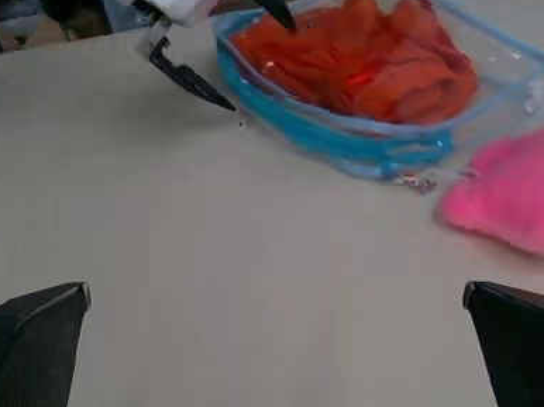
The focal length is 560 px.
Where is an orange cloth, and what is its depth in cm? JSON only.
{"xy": [362, 62], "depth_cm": 42.2}
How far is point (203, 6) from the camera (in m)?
0.361
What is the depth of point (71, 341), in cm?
9.5
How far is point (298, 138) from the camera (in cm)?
40.9
